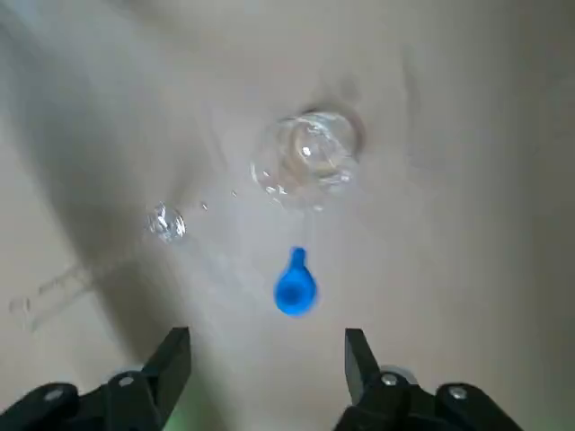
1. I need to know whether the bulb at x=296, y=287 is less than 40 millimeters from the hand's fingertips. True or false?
false
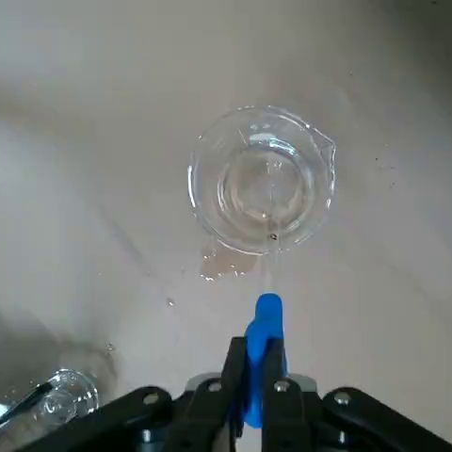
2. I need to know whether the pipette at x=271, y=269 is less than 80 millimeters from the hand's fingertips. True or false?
false
